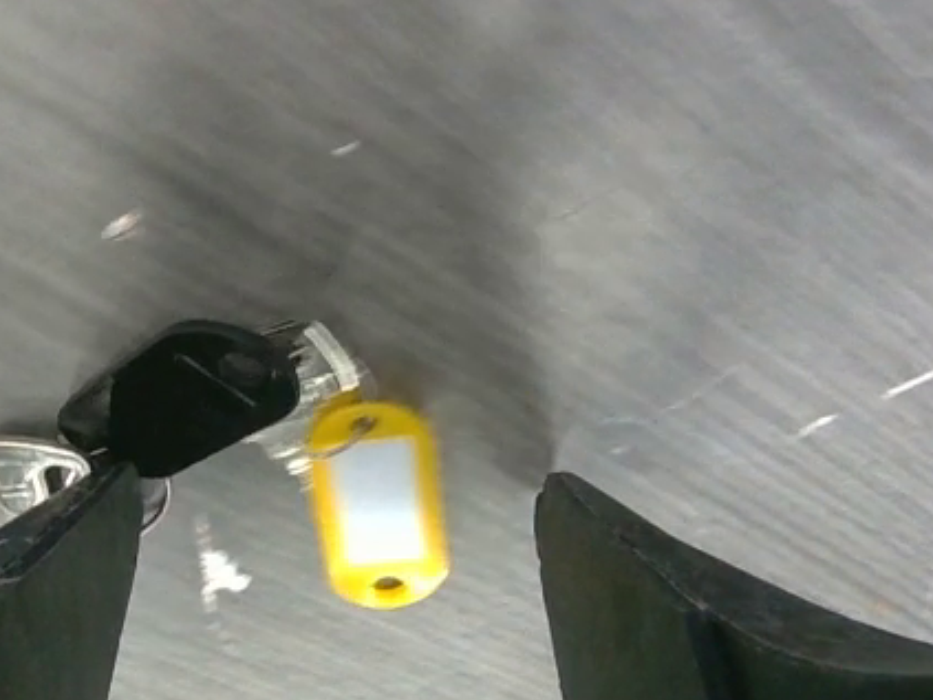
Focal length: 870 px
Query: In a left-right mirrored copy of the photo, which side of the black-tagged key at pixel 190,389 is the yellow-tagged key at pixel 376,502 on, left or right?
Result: left
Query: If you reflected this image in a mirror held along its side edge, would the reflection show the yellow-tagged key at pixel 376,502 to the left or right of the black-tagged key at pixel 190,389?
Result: left
